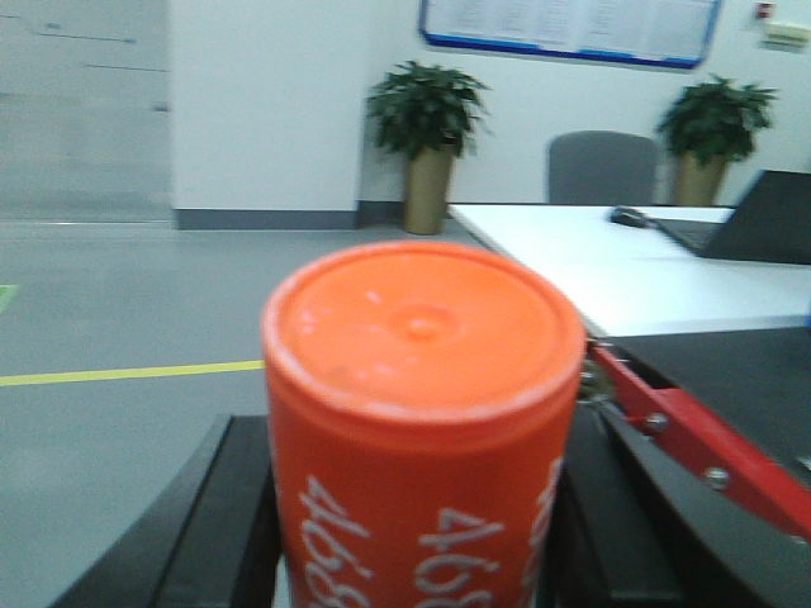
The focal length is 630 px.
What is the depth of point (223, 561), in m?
0.08
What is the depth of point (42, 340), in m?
2.14
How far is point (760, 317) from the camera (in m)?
1.03
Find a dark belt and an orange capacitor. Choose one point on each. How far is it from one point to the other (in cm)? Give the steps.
Dark belt: at (749, 379), depth ~ 78.9 cm
Orange capacitor: at (426, 418), depth ~ 7.2 cm
Difference across the image ~ 43.9 cm
Depth difference = 78.9 - 7.2 = 71.7 cm
Straight-line distance = sqrt(difference across the image**2 + depth difference**2) = sqrt(43.9**2 + 71.7**2) = 84.1 cm
